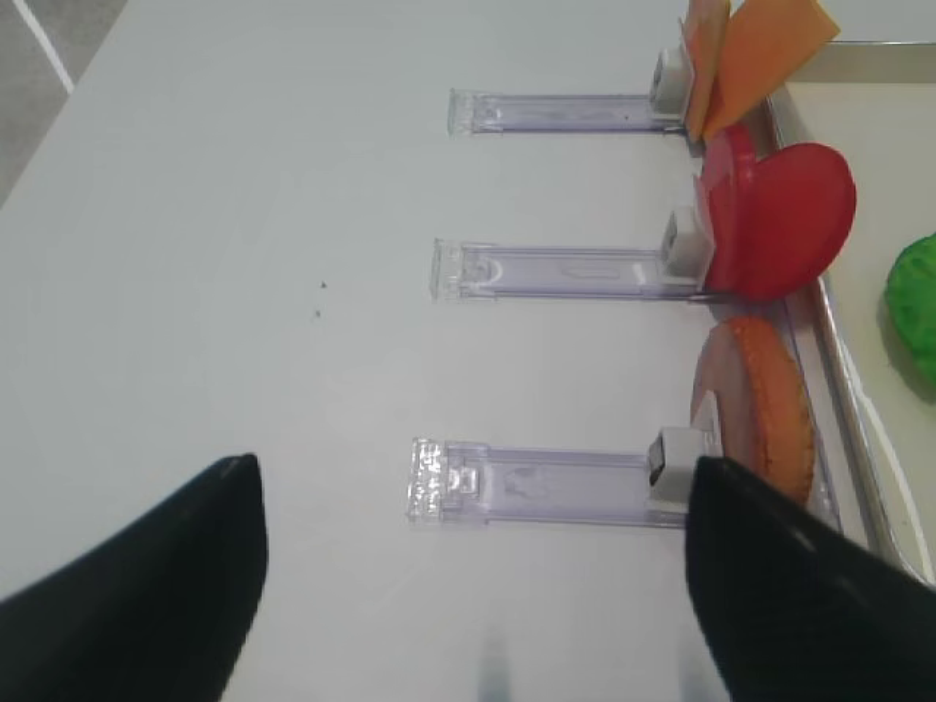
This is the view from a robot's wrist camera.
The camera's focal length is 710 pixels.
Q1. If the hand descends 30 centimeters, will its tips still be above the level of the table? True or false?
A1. false

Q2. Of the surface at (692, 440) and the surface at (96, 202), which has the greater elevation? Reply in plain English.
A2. The one that's higher is the surface at (692, 440).

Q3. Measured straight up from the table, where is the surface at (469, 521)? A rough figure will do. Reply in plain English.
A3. Relative to the table, the height of the surface at (469, 521) is 0 centimeters.

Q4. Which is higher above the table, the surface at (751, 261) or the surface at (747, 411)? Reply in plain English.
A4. Of the surface at (751, 261) and the surface at (747, 411), the surface at (747, 411) is higher.

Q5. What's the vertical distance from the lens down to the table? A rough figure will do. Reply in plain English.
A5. The camera is 31 centimeters above the table.

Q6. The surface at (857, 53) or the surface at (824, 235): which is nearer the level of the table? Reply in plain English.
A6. The one that's lower is the surface at (857, 53).

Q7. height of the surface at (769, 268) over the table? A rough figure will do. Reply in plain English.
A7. Measured up from the table, the surface at (769, 268) is at 4 centimeters.

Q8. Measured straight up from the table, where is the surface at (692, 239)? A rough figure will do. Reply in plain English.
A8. Measured up from the table, the surface at (692, 239) is at 4 centimeters.

